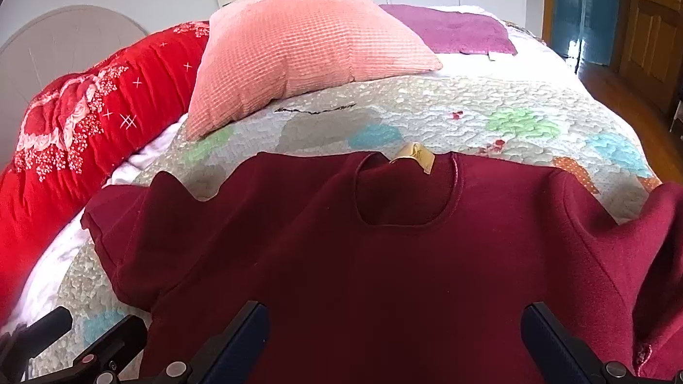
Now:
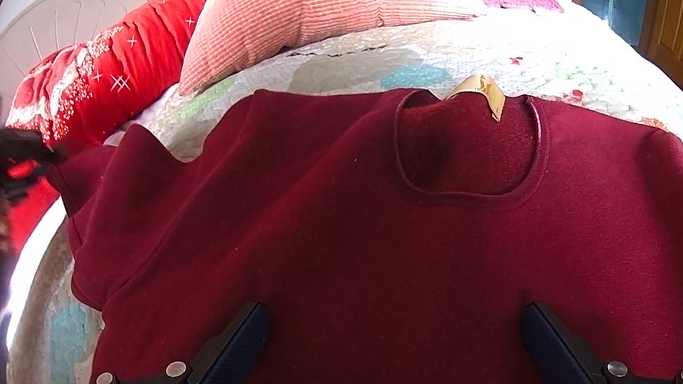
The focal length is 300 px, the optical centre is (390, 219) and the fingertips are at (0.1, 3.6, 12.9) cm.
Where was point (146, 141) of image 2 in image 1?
[173, 186]
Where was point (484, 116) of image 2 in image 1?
[416, 173]
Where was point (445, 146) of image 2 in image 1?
[387, 195]
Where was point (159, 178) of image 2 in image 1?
[186, 213]
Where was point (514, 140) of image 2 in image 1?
[436, 188]
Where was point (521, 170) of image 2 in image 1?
[439, 207]
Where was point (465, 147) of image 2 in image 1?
[401, 195]
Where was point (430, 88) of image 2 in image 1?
[383, 148]
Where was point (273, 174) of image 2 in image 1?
[274, 215]
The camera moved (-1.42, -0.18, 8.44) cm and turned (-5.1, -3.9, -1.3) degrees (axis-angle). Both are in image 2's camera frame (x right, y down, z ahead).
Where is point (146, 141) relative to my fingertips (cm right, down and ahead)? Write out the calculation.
In image 1: (173, 186)
Lens distortion: too large to triangulate
Depth: about 16.4 cm
Right of the camera: about -18.4 cm
Down from the camera: about -5.9 cm
From the fingertips = (right, down, depth) - fingertips = (-18.4, -5.9, 16.4) - (0.1, 3.6, 12.9) = (-18.5, -9.5, 3.5) cm
Between the fingers? no
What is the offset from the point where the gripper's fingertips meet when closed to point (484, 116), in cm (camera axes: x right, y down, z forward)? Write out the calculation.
In image 1: (416, 173)
Lens distortion: too large to triangulate
Depth: about 16.1 cm
Right of the camera: about 5.5 cm
Down from the camera: about -6.0 cm
From the fingertips = (right, down, depth) - fingertips = (5.5, -6.0, 16.1) - (0.1, 3.6, 12.9) = (5.4, -9.6, 3.2) cm
Between the fingers? no
